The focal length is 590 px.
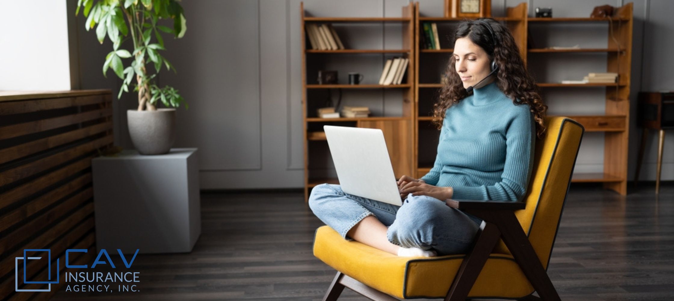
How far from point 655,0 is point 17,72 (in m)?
5.06

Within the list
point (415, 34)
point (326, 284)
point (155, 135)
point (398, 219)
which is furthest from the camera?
point (415, 34)

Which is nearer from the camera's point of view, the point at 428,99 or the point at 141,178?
the point at 141,178

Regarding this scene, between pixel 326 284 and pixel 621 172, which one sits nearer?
pixel 326 284

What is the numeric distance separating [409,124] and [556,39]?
1.57 m

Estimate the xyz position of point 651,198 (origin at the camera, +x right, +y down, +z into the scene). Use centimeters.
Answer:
(254, 39, 476)

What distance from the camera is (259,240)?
3.56 metres

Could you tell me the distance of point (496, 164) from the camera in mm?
2049

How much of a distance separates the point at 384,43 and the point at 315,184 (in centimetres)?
138

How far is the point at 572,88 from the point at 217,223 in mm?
3370

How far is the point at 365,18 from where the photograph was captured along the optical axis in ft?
15.8

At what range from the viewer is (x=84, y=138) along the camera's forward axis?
3.21 metres

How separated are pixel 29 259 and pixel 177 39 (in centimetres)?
297

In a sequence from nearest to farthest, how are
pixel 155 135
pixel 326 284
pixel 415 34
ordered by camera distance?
pixel 326 284 → pixel 155 135 → pixel 415 34

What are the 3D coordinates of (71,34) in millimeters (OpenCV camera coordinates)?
(-1448, -631, 3215)

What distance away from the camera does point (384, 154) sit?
5.79 ft

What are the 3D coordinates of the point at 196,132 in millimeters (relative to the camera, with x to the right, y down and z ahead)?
(-1226, -159, 5141)

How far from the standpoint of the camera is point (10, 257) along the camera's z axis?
2230 millimetres

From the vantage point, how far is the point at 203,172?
5.20 m

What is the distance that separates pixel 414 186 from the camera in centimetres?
194

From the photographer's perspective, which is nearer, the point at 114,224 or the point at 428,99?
the point at 114,224

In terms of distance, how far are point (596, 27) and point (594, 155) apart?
1.15 m

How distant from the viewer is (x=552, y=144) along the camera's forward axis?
74.7 inches
